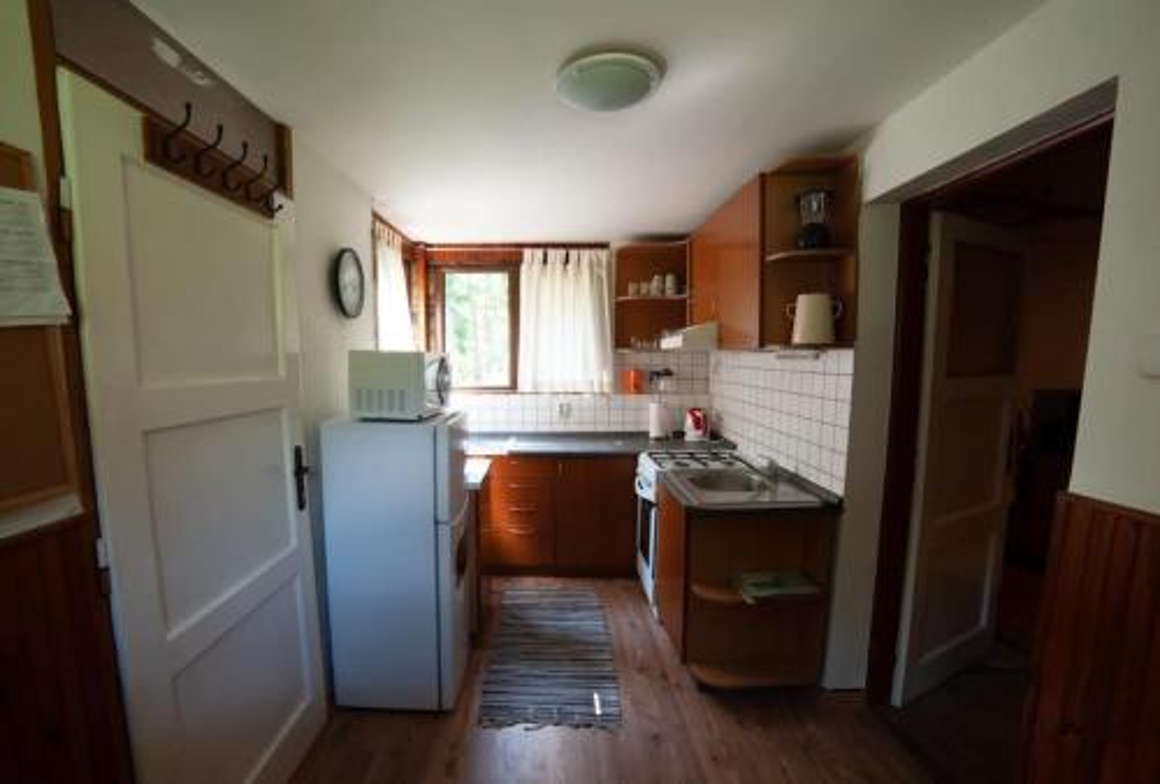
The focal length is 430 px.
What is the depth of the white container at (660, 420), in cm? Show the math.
Opposite edges: (658, 401), (658, 440)
Actual size ≈ 28.1 cm
Size in pixels = 440 - 401 = 39 px
Distance = focal length · actual size / size in pixels = 430 · 28.1 / 39 = 309.8 cm
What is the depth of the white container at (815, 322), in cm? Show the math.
Opposite edges: (815, 292), (815, 346)
Actual size ≈ 21.7 cm
Size in pixels = 346 - 292 = 54 px
Distance = focal length · actual size / size in pixels = 430 · 21.7 / 54 = 172.8 cm
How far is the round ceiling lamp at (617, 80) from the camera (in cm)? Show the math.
Opposite edges: (556, 81), (663, 75)
Actual size ≈ 30.6 cm
Size in pixels = √((663 - 556)² + (81 - 75)²) = 107 px
Distance = focal length · actual size / size in pixels = 430 · 30.6 / 107 = 123.0 cm
